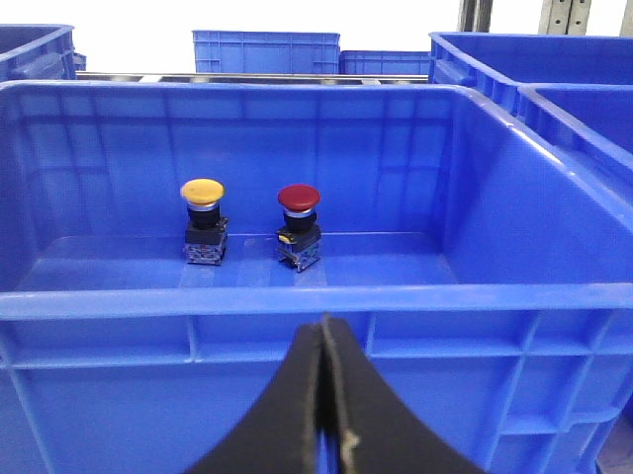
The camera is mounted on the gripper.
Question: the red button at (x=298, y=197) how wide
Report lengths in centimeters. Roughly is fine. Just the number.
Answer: 4

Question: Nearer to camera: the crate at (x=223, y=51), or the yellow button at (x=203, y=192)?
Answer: yellow button

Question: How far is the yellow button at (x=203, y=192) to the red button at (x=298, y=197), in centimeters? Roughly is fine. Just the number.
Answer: 8

